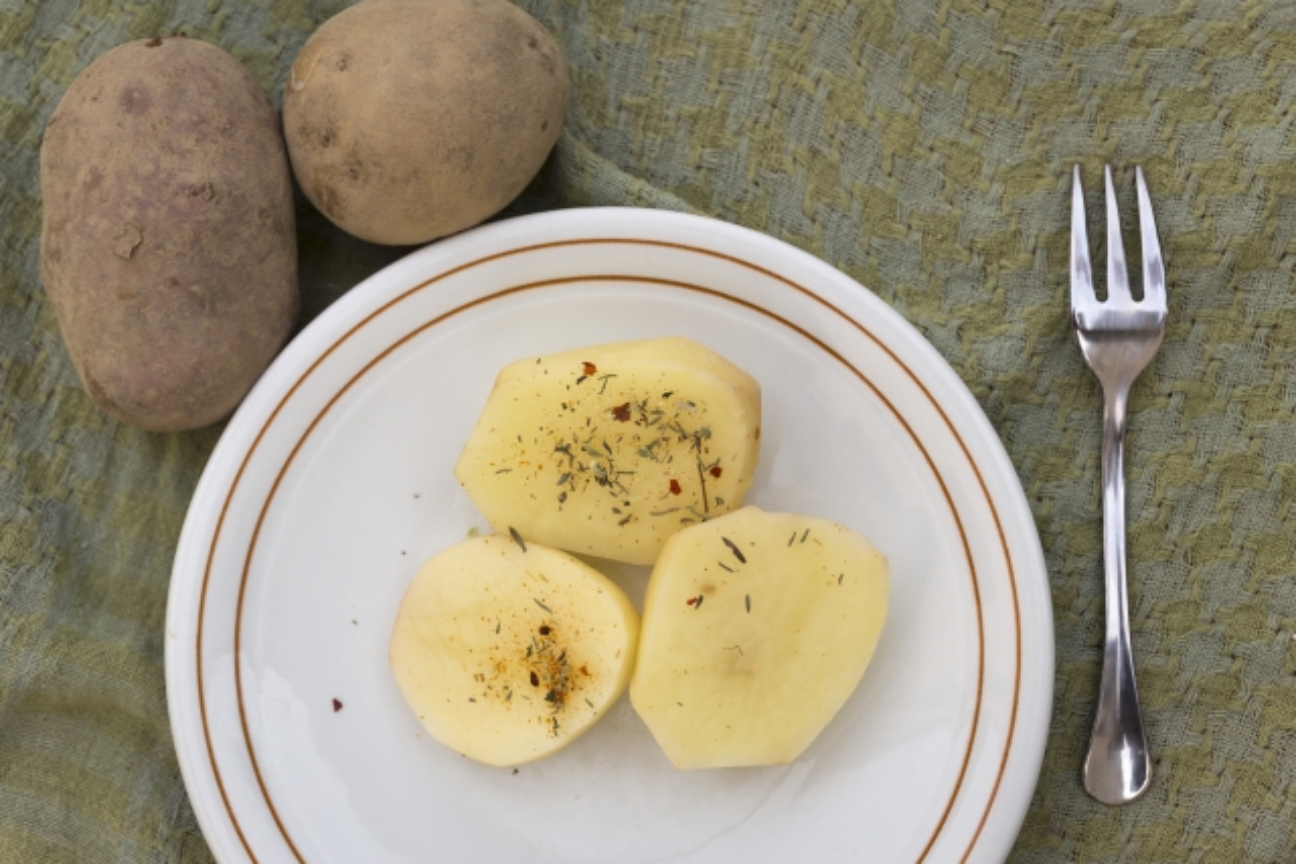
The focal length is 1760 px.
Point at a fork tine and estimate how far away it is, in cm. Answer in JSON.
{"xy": [1151, 247], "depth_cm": 41.6}
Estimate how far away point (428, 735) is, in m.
0.42
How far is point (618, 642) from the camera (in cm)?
40.2
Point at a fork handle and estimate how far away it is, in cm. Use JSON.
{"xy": [1116, 686], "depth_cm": 41.3}
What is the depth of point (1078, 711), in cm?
41.9
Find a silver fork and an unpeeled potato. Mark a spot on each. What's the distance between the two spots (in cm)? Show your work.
Silver fork: pixel (1114, 367), depth: about 41.7 cm
Unpeeled potato: pixel (167, 233), depth: about 39.1 cm
Difference across the image: about 21.9 cm
Depth difference = 41.7 - 39.1 = 2.6 cm
Total distance = sqrt(difference across the image^2 + depth difference^2) = sqrt(21.9^2 + 2.6^2) = 22.1 cm
